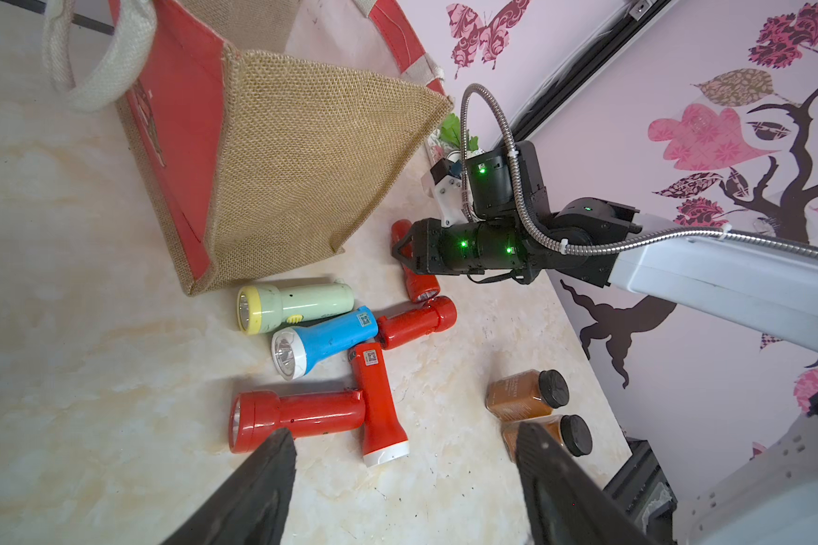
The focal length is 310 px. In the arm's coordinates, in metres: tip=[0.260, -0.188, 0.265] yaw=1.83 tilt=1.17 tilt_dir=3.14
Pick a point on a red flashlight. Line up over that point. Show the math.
Red flashlight: pixel (401, 328)
Going straight down, the gripper lands at: (245, 488)
Offset right in the picture ≈ 0.132 m
Offset up in the picture ≈ 0.159 m
Picture right, in the arm's axes = (cos(yaw), sin(yaw)) = (cos(1.83), sin(1.83)) = (-0.256, 0.967)
Picture up, in the arm's axes = (-sin(yaw), cos(yaw)) = (-0.967, -0.256)
Move = offset right · picture right + offset up · picture up = 0.132 · (-0.256, 0.967) + 0.159 · (-0.967, -0.256) = (-0.188, 0.087) m
Target = tip + move = (0.260, -0.188) + (-0.188, 0.087) = (0.072, -0.101) m
Length of the move = √((-0.188)² + 0.087²) = 0.207 m
Already lined up (within 0.02 m)? 0.207 ≥ 0.02, so no
